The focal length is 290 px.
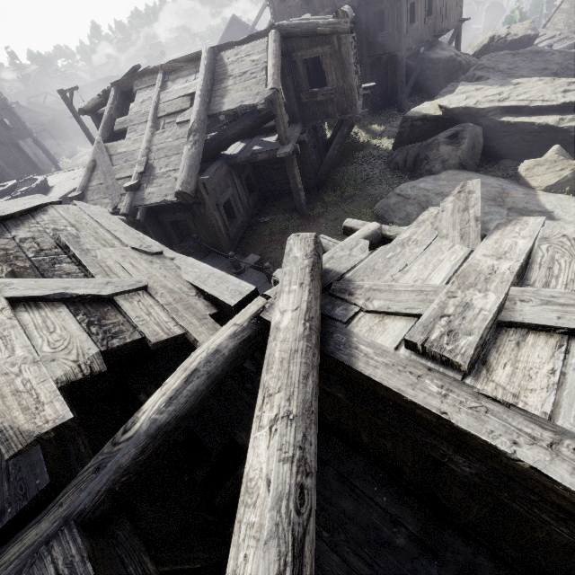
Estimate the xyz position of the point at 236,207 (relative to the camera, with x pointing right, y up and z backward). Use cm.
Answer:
(-202, 319, -1142)

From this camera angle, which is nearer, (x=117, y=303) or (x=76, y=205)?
(x=117, y=303)

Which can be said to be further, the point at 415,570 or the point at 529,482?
the point at 415,570

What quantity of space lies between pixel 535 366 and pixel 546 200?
8568mm

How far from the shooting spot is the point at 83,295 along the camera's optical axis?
305 cm

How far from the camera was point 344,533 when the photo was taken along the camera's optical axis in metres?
3.91

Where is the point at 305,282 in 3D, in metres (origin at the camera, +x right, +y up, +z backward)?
(0.17, 0.05, -2.72)

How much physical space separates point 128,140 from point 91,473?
1143 cm

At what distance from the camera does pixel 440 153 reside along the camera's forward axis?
10.6 m

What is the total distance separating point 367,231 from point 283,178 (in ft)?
31.8

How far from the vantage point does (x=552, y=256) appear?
10.3ft

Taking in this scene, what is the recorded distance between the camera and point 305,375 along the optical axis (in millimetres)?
2051

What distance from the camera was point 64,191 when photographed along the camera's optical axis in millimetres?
18422

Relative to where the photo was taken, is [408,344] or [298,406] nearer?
[298,406]

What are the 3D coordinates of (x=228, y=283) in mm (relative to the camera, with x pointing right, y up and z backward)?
(-751, 52, -3668)

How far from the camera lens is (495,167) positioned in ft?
35.4

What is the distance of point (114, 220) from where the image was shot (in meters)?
5.15

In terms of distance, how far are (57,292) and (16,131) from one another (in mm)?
39447

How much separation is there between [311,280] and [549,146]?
1238cm

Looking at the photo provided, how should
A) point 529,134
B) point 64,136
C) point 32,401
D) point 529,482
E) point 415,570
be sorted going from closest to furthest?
1. point 529,482
2. point 32,401
3. point 415,570
4. point 529,134
5. point 64,136

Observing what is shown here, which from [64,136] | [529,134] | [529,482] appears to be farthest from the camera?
[64,136]

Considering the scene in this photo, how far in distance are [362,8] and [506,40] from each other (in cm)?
1372

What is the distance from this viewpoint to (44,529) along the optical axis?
2.03m
